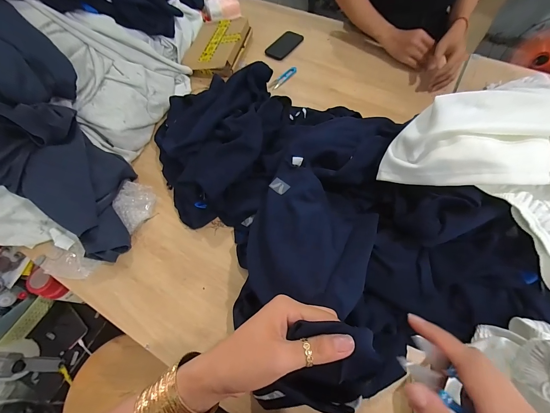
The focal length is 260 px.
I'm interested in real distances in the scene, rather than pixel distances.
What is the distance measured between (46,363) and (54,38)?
2.938 ft

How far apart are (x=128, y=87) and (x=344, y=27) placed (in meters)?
0.769

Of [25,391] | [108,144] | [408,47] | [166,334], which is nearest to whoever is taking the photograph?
[166,334]

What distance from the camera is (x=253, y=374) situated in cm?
18.8

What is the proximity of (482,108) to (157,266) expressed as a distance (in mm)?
716

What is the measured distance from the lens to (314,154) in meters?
0.594

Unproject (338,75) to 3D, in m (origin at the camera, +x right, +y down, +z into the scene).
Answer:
(0.206, -0.426, 0.855)

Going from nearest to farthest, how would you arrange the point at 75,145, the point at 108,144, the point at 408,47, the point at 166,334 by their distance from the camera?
the point at 166,334 → the point at 75,145 → the point at 108,144 → the point at 408,47

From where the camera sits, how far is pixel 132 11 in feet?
2.465

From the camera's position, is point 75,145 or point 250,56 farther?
point 250,56

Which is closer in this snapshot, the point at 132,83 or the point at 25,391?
the point at 132,83

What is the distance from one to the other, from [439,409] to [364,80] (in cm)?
87.1

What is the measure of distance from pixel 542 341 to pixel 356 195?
1.183 feet

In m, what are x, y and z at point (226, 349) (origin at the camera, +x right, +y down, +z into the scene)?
(-0.038, 0.113, 0.209)

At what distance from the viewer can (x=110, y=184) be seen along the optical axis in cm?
62.0

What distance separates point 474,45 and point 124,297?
2260 millimetres

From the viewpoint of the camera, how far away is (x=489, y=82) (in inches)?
31.45

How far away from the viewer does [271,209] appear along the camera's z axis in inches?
21.51

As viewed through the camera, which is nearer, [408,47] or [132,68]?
[132,68]

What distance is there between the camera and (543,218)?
0.389 m

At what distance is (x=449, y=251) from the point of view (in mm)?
463

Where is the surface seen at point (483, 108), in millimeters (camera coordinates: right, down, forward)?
(374, -176, 472)

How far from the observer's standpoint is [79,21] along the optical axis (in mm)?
688
